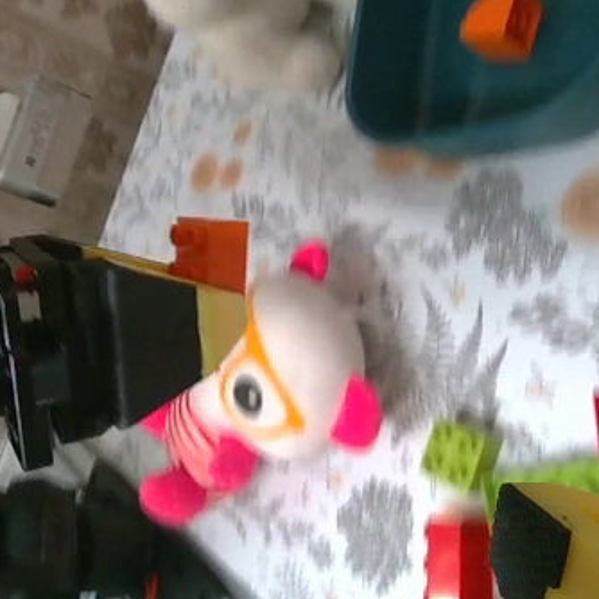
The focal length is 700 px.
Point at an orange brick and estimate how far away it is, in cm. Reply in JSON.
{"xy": [501, 17], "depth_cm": 40.5}
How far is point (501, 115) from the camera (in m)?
0.425
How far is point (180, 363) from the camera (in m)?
0.258
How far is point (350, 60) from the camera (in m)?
0.442
